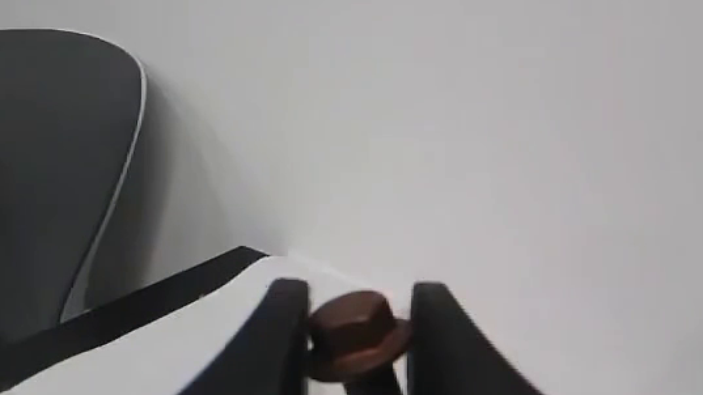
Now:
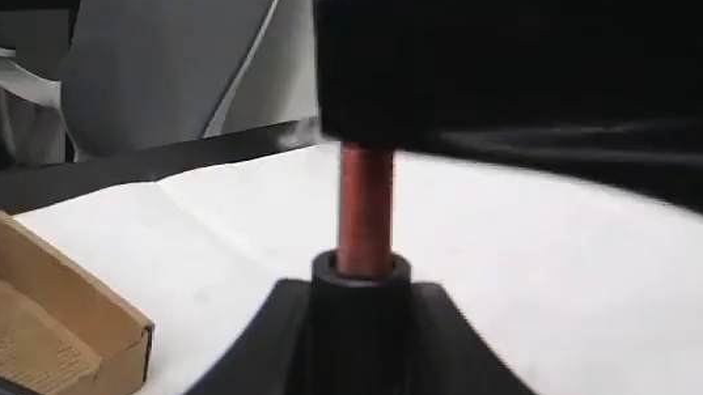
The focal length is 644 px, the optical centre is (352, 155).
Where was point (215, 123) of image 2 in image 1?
[75, 294]
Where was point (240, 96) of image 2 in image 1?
[101, 254]
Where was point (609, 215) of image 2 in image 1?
hidden
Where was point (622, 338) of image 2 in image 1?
out of view
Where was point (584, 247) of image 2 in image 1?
hidden
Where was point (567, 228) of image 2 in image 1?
hidden
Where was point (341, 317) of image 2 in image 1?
moved
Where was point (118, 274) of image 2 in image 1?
out of view
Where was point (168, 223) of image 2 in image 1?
out of view
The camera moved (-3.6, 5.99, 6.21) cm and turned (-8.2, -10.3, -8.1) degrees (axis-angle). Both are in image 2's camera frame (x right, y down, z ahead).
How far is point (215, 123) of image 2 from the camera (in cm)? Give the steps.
In image 1: (75, 294)
Lens distortion: small
Without the rotation = (75, 294) rotated by (8.2, 10.3, 8.1) degrees = (198, 165)
Shift in y = 165 - 123 = 42 px
Pixels from centre = 165 - 155 = 10 px
Depth = (focal length · move down - pixels from centre · move ahead) / shift = (644 · 5.99 - 10 · 6.21) / 42 = (3857.56 - 62.1) / 42 = 3795.46 / 42 = 90.4 cm
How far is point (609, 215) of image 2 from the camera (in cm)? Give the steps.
In image 1: hidden, so can't triangulate
Depth by eye ≈ 67.3 cm
